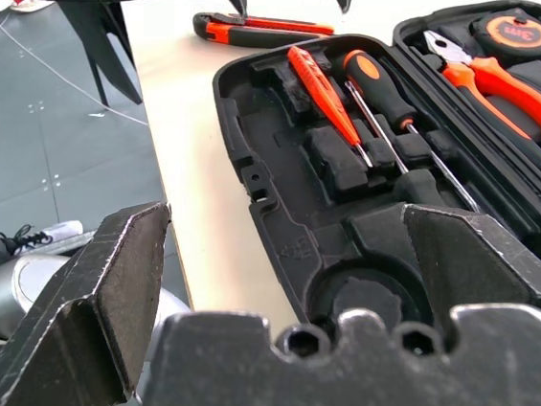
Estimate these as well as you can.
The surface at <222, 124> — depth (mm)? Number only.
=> 252
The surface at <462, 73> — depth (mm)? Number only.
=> 272
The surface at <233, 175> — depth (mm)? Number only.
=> 262
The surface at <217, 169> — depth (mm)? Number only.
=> 266
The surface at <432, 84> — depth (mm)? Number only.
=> 269
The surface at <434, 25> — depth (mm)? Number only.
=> 321
